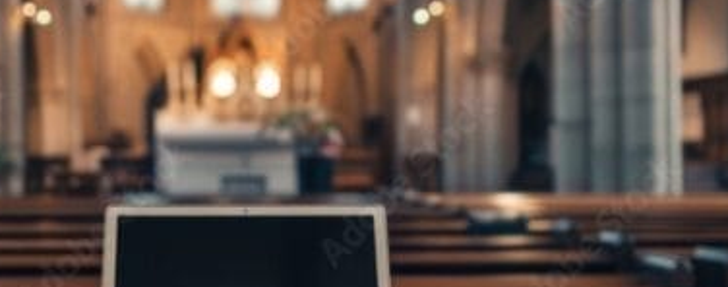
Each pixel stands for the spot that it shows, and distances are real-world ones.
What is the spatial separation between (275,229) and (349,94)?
95.7 ft

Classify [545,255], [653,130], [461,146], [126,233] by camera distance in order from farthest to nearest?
[461,146] > [653,130] > [545,255] > [126,233]

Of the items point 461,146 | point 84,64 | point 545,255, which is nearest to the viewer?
point 545,255

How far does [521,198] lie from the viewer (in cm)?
1067

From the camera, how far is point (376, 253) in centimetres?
208

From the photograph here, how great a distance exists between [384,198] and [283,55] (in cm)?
1957

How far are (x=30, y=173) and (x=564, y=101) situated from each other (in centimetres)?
1121

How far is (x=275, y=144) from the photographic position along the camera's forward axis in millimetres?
14887

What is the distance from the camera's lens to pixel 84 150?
25760mm

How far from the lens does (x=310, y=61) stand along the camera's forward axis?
3148 cm

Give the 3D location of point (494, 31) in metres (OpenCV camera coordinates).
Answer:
(2.58, -2.23, 20.35)

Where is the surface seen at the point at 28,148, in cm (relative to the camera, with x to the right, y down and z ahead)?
(-805, 12, 2304)

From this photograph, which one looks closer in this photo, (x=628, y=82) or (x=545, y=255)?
(x=545, y=255)

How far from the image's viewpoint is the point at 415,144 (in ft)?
80.2

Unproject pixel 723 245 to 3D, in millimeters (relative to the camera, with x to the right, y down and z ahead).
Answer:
(1947, 557, 5712)

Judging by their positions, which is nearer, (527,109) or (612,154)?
(612,154)

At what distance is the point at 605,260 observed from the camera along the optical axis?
476 cm

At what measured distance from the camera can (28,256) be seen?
4837 millimetres

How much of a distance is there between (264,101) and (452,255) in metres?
12.0

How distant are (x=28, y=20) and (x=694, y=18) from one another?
1470 cm

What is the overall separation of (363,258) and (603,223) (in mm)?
5182

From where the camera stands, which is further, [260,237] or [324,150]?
[324,150]

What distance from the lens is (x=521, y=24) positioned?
2587cm
